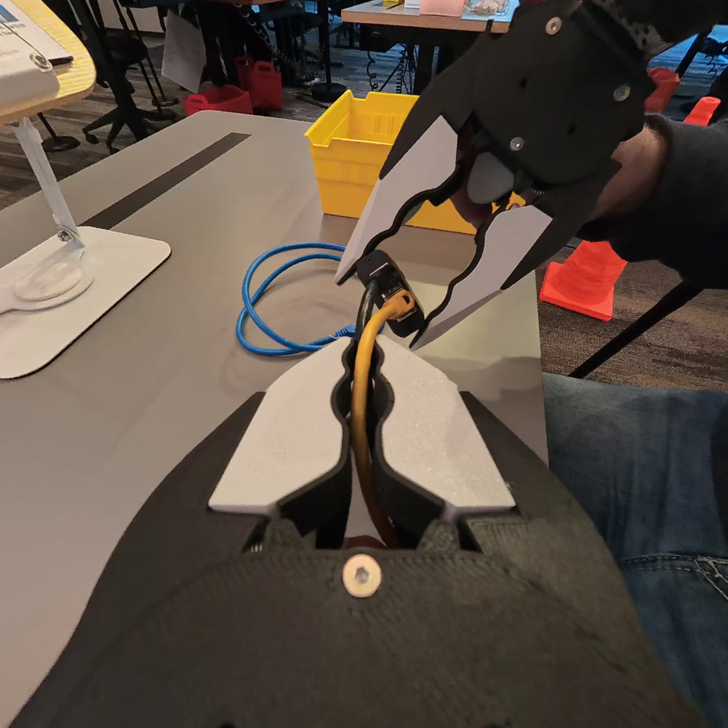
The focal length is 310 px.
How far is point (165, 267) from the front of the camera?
379 millimetres

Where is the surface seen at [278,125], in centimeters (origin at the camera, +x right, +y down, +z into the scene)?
(-19.1, -53.6, 68.7)

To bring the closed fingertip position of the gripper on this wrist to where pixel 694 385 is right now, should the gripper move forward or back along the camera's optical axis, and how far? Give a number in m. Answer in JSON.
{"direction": "forward", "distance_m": 1.001}

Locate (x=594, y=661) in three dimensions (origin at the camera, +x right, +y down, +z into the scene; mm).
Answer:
(31, 40, 41)

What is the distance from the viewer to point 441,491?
0.215 feet

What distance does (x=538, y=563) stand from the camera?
54mm

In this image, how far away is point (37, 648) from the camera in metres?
0.17

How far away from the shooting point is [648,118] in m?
0.19

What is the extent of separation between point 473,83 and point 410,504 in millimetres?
185

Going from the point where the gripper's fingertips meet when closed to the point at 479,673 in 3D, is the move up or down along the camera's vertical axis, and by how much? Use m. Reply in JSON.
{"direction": "down", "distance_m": 0.051}

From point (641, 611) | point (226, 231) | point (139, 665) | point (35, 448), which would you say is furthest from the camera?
point (226, 231)

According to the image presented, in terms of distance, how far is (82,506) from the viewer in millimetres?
216

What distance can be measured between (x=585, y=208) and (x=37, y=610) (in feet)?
1.24

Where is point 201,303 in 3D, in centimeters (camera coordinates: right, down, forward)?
(-18.1, -6.8, 34.2)

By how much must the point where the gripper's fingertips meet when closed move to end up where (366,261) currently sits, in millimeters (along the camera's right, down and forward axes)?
(1, -50, 36)

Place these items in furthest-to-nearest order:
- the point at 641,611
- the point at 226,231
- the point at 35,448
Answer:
the point at 226,231
the point at 35,448
the point at 641,611

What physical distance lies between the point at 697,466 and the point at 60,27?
699mm

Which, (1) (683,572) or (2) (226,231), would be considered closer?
(1) (683,572)

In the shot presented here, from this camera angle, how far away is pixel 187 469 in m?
0.07

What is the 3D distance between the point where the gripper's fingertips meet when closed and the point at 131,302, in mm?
331

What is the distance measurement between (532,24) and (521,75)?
17 millimetres

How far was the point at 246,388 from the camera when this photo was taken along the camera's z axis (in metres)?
0.28

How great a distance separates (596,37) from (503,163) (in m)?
0.05

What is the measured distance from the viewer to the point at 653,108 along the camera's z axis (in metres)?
3.05

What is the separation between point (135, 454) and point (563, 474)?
0.37 meters

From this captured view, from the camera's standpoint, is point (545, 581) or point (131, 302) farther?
point (131, 302)

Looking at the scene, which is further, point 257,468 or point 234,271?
point 234,271
